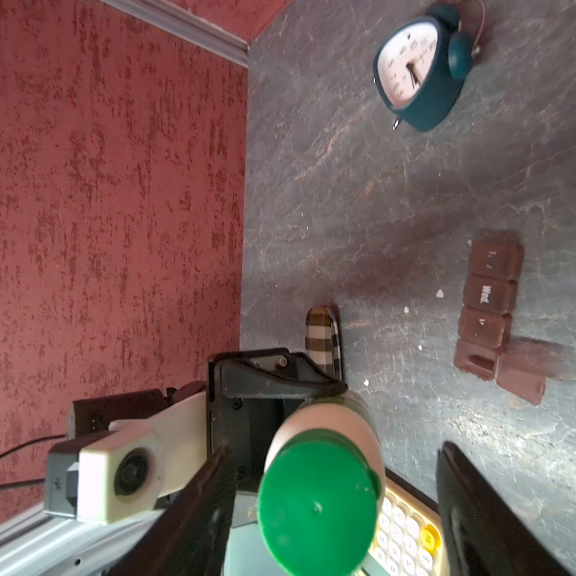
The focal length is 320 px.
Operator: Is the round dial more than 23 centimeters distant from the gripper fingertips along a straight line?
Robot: yep
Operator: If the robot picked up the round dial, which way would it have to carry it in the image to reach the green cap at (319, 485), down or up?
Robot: down
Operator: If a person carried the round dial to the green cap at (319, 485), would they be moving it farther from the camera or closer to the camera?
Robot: closer
